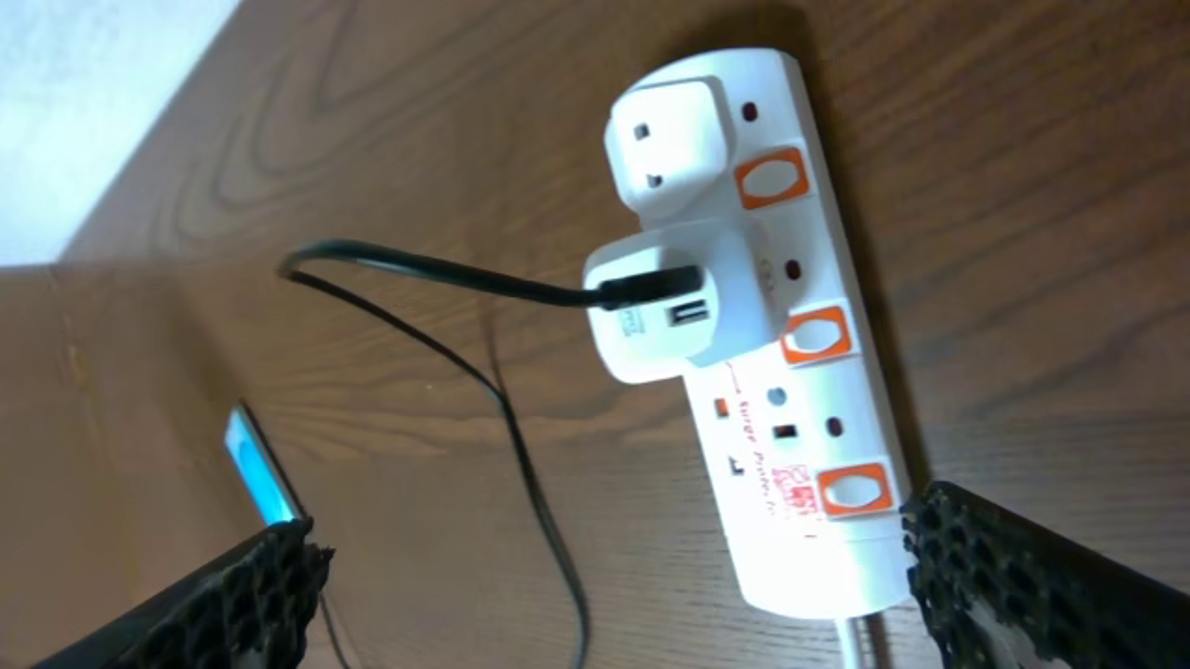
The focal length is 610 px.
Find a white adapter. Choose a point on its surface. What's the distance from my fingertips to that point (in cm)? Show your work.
Where the fingertips would meet: pixel (588, 553), depth ≈ 9.5 cm
White adapter: pixel (713, 142), depth ≈ 20.5 cm
Ahead = object depth - fingertip depth = 20.5 - 9.5 = 11.0 cm
Right of the fingertips ≈ 4.2 cm
Down from the fingertips ≈ -9.9 cm
Distance = √(ahead² + right² + down²) = √(11.0² + 4.2² + (-9.9)²) = 15.4 cm
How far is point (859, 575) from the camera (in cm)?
20.6
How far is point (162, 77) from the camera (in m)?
0.519
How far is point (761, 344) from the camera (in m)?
0.185
